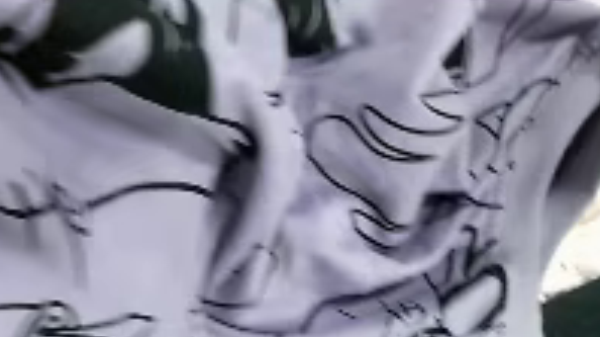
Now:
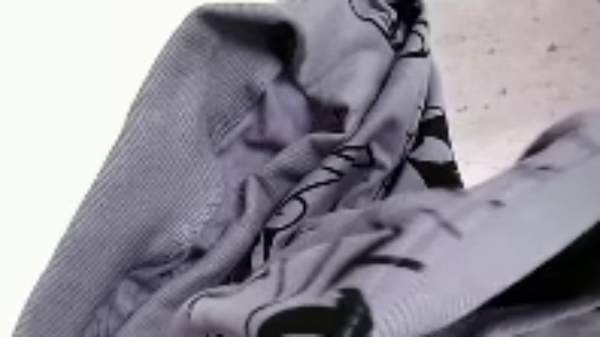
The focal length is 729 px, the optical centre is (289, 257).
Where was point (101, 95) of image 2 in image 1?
out of view
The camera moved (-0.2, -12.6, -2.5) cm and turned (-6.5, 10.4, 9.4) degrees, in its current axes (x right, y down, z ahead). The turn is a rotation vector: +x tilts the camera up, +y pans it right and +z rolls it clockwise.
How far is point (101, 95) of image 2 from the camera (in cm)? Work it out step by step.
Match in image 1: out of view, so can't triangulate
Estimated depth ≈ 31.5 cm
